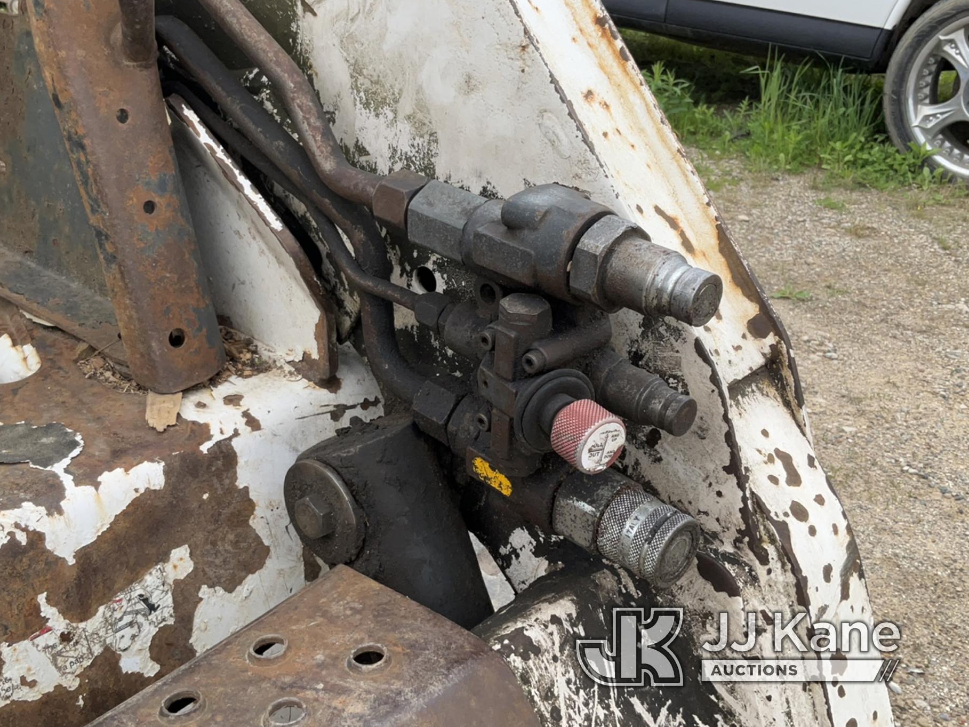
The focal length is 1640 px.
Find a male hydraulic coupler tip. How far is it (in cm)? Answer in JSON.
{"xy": [640, 274], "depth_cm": 74.1}
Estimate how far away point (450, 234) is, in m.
0.803
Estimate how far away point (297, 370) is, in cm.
92.8
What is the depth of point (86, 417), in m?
0.879
